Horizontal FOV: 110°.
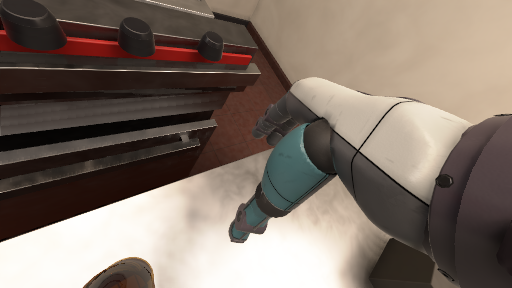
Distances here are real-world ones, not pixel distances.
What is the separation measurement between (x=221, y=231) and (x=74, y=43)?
14.12 inches

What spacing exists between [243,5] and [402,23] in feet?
5.835

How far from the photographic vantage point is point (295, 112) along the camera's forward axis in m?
0.132

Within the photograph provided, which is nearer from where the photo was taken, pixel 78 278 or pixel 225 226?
pixel 78 278

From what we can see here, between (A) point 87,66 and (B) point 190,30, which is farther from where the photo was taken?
(B) point 190,30

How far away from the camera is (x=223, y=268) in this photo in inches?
12.14

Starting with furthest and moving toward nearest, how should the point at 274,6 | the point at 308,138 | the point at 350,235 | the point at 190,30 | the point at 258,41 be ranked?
the point at 258,41 → the point at 274,6 → the point at 350,235 → the point at 190,30 → the point at 308,138

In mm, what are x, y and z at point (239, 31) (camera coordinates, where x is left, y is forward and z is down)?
(39, 431, -267)

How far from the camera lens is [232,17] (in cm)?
231.6

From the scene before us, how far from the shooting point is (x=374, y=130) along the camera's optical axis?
0.072 meters

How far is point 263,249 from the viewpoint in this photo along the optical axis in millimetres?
356

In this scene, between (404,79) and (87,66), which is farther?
(404,79)

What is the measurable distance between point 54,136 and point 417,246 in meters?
0.713

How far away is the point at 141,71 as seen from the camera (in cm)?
33.3

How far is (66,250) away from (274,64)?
2423 mm

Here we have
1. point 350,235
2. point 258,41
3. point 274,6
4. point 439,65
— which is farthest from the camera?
point 258,41

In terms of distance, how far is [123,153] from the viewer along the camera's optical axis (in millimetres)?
488

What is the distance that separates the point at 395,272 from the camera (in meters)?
0.418

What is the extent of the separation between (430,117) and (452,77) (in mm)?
1805

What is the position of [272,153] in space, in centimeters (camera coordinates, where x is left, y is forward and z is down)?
(-1.0, 11.5, 0.6)

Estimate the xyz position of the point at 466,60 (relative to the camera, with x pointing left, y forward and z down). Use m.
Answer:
(-1.374, 1.184, -0.545)

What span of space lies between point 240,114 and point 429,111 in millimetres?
1665

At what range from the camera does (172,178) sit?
96.5 cm
